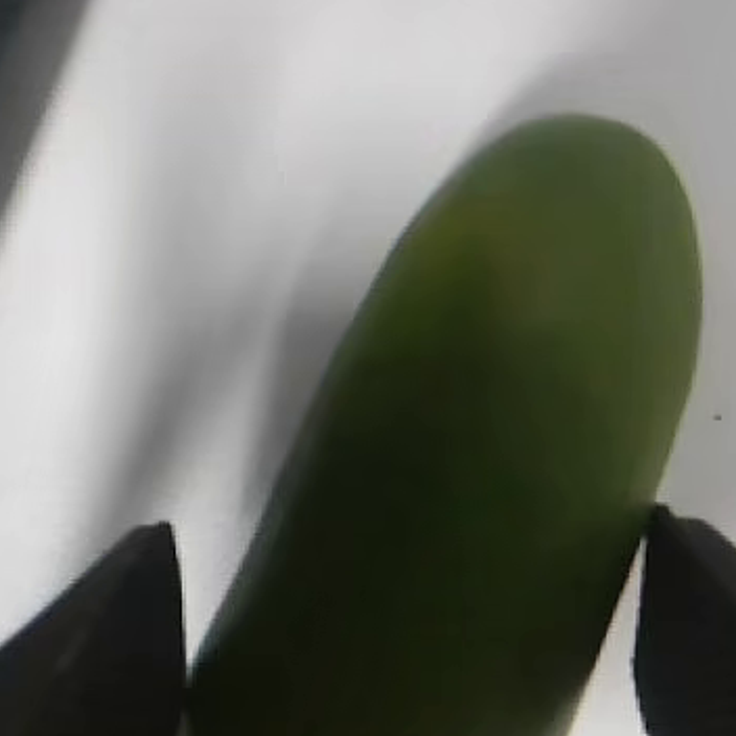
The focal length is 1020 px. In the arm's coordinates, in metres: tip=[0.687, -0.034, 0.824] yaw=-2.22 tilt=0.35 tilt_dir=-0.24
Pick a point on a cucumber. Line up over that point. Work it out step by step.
Cucumber: at (400, 651)
Where the gripper would land: (415, 596)
Gap right in the picture ~ 0.001 m
Gap up in the picture ~ 0.001 m
Picture right, in the arm's axes = (cos(yaw), sin(yaw)) = (cos(-2.22), sin(-2.22)) = (-0.605, -0.797)
Picture up, in the arm's axes = (-sin(yaw), cos(yaw)) = (0.797, -0.605)
Move = gap right * picture right + gap up * picture up = 0.001 * (-0.605, -0.797) + 0.001 * (0.797, -0.605) = (0.000, -0.001) m
New position = tip + move = (0.687, -0.034) + (0.000, -0.001) = (0.687, -0.035) m
Length of the move = sqrt(0.000**2 + (-0.001)**2) = 0.001 m
Lined up before the move (within 0.02 m)? 0.001 < 0.02, so yes
